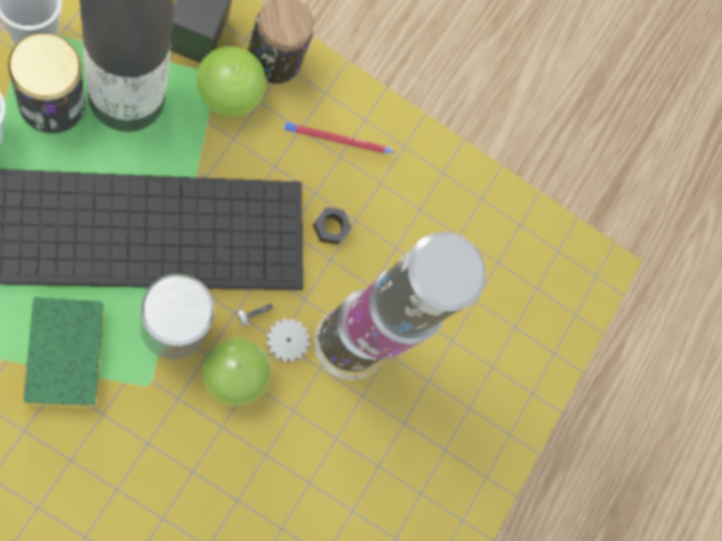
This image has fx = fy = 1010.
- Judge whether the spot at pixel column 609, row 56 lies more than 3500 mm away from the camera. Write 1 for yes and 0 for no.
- 0
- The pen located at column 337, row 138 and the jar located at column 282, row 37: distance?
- approx. 148 mm
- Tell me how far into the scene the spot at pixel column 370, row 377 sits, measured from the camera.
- approx. 1176 mm
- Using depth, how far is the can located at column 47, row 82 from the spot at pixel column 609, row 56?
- approx. 1442 mm
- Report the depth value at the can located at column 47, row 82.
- approx. 1056 mm
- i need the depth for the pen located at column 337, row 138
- approx. 1223 mm
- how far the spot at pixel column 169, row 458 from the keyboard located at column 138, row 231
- approx. 254 mm
